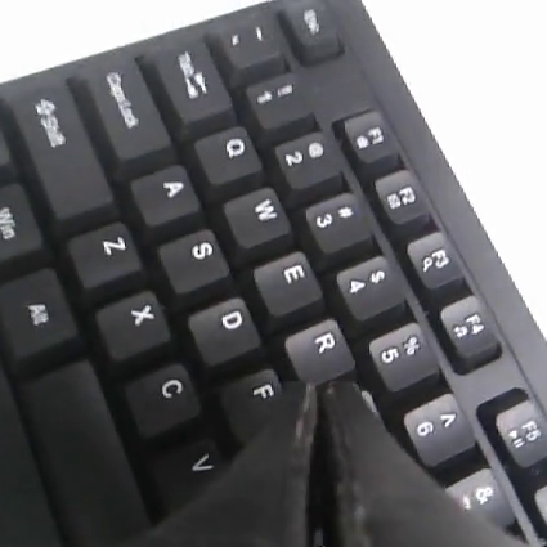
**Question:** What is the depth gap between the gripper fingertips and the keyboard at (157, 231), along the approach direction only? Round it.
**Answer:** ~0.05 m

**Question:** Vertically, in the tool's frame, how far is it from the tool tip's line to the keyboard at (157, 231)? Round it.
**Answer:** Up by 0.03 m

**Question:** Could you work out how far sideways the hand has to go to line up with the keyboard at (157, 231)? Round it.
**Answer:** Left by 0.04 m

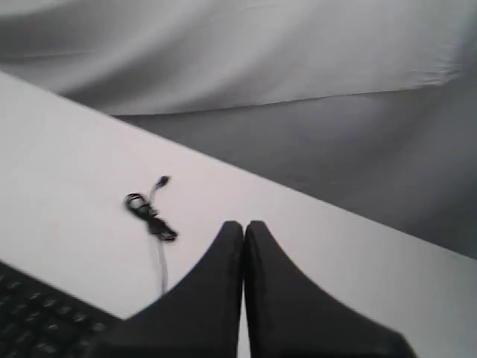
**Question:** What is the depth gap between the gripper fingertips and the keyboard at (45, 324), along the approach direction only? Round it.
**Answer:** ~0.18 m

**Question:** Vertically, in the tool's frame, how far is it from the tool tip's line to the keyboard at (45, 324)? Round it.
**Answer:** Down by 0.20 m

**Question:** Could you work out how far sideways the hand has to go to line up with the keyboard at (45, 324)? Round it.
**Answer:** Left by 0.19 m

